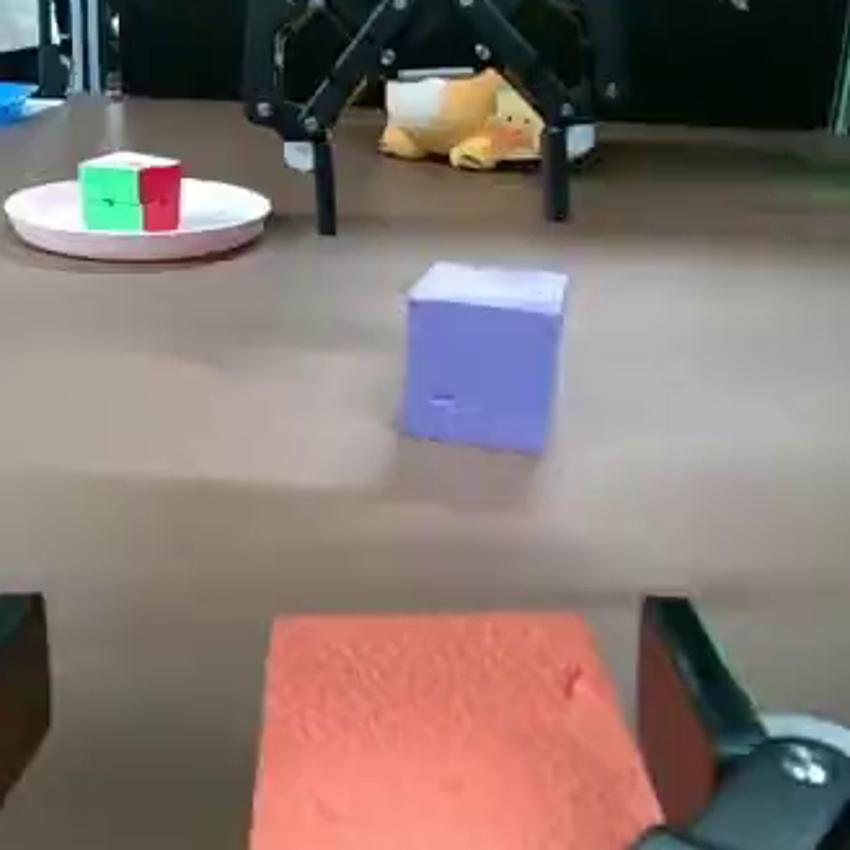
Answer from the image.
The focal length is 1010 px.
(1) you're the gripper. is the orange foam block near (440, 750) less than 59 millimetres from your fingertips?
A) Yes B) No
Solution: A
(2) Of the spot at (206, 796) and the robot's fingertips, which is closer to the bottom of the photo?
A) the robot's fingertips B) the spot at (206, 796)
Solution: B
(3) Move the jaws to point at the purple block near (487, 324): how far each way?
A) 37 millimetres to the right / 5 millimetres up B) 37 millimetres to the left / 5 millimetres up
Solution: A
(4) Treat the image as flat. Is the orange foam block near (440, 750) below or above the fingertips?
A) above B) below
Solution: B
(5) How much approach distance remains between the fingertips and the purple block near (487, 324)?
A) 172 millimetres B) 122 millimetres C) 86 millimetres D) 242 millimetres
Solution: D
